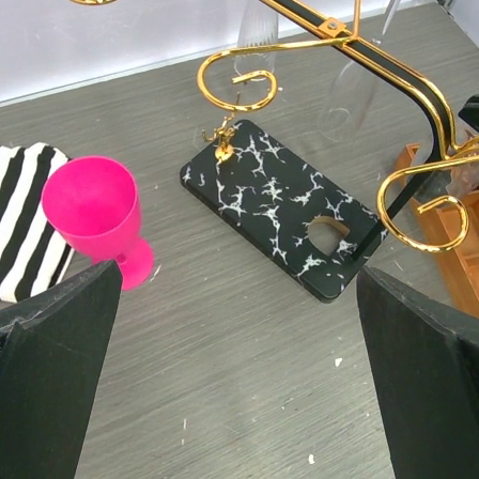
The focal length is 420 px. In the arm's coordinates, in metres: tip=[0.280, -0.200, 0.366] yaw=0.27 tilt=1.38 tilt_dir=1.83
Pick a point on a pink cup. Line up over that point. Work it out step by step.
Pink cup: pixel (90, 196)
Going straight down, the gripper lands at: (215, 392)
Offset right in the image ≈ -0.137 m
Offset up in the image ≈ 0.170 m
Image right, in the arm's axes = (cos(yaw), sin(yaw)) = (cos(0.27), sin(0.27)) = (0.964, 0.267)
Image up, in the arm's axes = (-sin(yaw), cos(yaw)) = (-0.267, 0.964)
Move = offset right × image right + offset up × image up = -0.137 × (0.964, 0.267) + 0.170 × (-0.267, 0.964) = (-0.177, 0.127) m
Goal = tip + move = (0.280, -0.200) + (-0.177, 0.127) = (0.103, -0.073) m
Distance to move = √((-0.177)² + 0.127²) = 0.218 m
Lined up before the move (within 0.02 m)? 0.218 ≥ 0.02, so no
